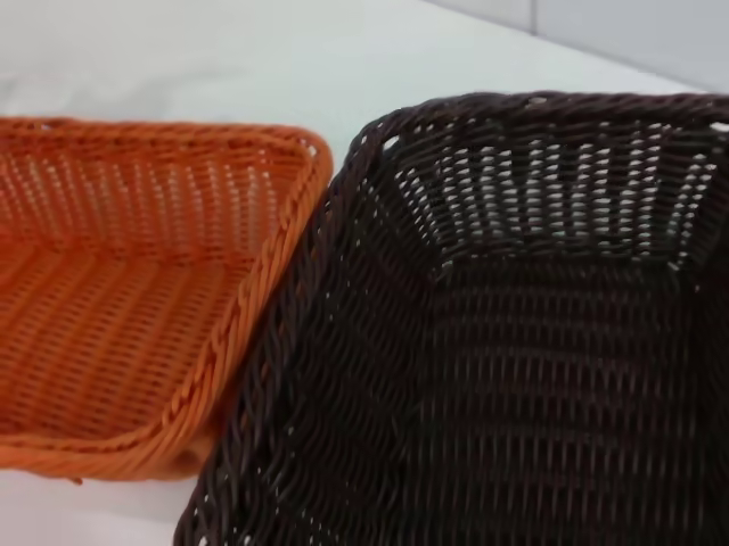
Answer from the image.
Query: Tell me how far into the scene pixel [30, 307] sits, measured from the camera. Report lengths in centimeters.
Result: 41.5 cm
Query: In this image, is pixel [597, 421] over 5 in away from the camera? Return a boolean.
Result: True
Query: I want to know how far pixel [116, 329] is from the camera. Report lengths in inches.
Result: 15.5 in
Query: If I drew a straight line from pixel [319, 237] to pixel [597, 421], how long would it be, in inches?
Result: 6.0 in
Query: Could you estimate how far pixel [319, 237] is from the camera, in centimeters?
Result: 28.8 cm
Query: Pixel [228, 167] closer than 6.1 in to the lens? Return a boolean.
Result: False
